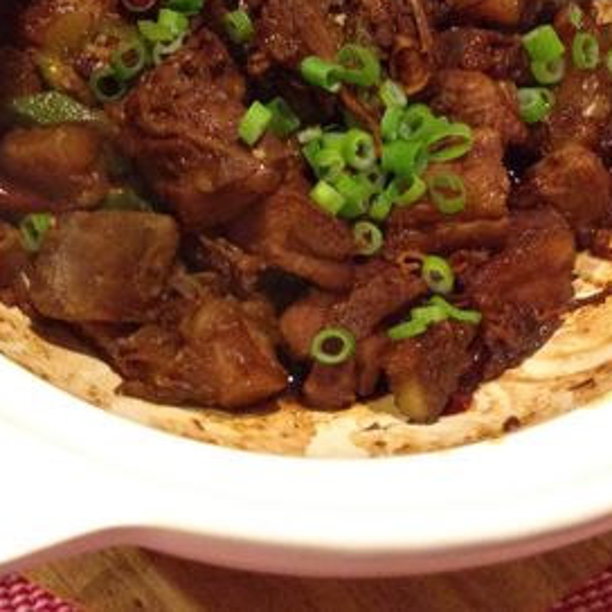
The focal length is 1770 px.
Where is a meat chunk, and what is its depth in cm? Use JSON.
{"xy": [196, 138], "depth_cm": 39.2}
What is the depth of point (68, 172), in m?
0.410
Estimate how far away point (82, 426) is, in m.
0.340
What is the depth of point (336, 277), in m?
0.394
